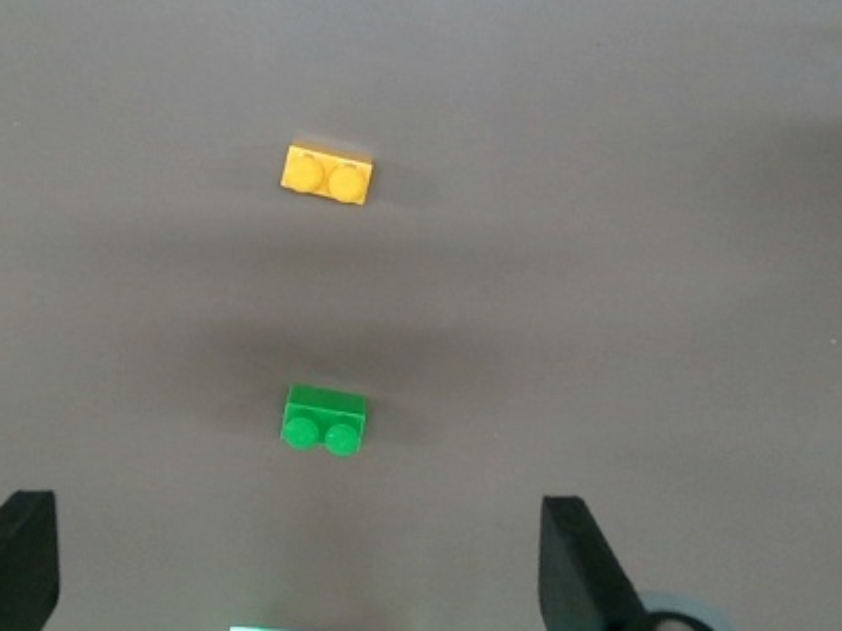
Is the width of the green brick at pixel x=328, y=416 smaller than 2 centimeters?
no

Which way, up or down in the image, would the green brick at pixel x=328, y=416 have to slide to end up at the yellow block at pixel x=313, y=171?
up

